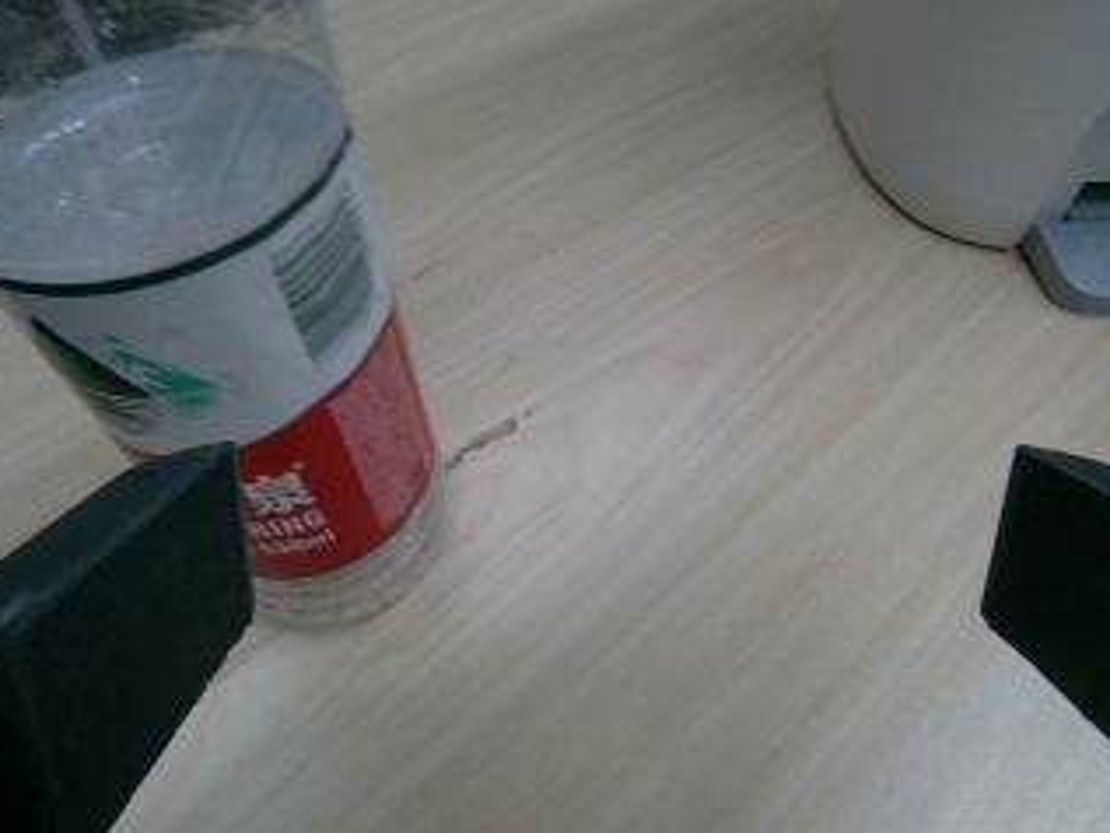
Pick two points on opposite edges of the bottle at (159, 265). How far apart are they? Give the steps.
Real size ≈ 6.0 cm
Edges: (49, 360), (345, 108)
Size in the image = sqrt((345 - 49)^2 + (360 - 108)^2) = 389 px
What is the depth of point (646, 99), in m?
0.38
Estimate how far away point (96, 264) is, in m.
0.10
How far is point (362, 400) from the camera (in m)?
0.15
